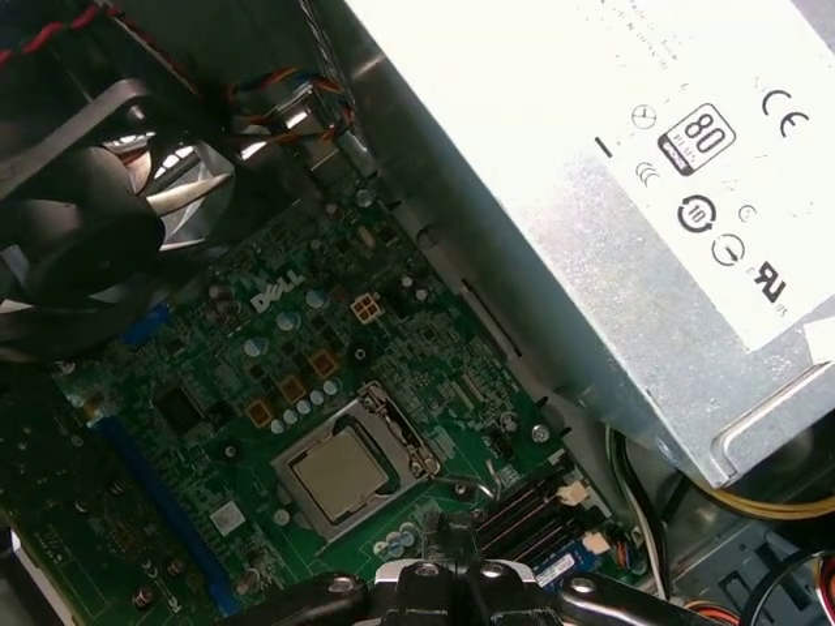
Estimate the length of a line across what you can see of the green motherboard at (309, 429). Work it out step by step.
Physical size ≈ 18.1 cm
Opposite edges: (65, 595), (474, 317)
Size in pixels = √((474 − 65)² + (595 − 317)²) = 495 px
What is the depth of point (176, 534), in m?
0.225
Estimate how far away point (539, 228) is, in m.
0.092
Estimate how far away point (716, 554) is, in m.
0.233
